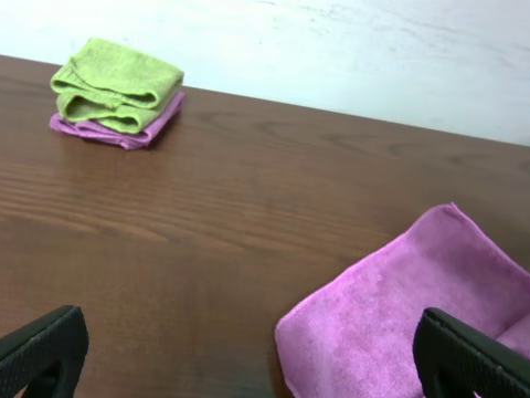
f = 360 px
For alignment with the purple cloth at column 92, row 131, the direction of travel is left.
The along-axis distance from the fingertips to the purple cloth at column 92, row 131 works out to 32.8 cm.
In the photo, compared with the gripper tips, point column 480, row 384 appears lower.
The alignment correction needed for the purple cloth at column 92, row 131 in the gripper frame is 17.8 cm left and 3.7 cm down.
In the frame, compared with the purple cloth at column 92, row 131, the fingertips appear lower.
